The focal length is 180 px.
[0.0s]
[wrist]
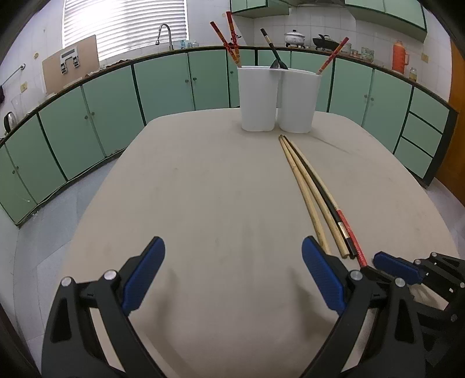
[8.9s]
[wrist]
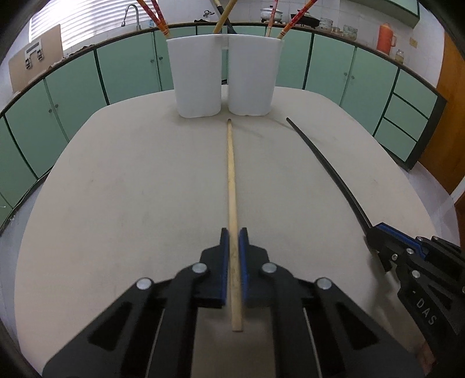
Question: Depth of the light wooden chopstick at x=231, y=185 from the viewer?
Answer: Around 0.156 meters

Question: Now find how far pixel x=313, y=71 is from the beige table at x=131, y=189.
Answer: Around 1.626 meters

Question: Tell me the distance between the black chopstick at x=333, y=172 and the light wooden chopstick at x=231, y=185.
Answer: Around 0.113 meters

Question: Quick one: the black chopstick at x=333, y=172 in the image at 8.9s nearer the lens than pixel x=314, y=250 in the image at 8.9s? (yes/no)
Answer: No

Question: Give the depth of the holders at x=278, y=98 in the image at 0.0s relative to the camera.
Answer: Around 0.283 meters

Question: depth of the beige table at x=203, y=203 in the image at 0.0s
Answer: Around 0.195 meters

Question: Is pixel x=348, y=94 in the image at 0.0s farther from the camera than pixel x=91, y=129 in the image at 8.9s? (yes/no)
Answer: Yes

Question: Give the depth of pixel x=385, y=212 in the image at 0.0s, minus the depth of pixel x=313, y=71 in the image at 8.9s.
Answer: -0.987 meters

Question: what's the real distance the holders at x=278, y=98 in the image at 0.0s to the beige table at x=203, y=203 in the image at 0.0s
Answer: Around 0.230 meters

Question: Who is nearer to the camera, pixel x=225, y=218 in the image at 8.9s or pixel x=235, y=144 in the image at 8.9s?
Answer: Pixel x=225, y=218 in the image at 8.9s

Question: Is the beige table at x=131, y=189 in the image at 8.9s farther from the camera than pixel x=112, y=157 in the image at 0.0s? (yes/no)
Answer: No

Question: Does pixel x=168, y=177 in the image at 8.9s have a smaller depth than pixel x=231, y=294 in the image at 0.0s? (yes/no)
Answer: No

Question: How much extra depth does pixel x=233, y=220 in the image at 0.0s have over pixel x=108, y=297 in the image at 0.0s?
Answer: Around 0.125 meters

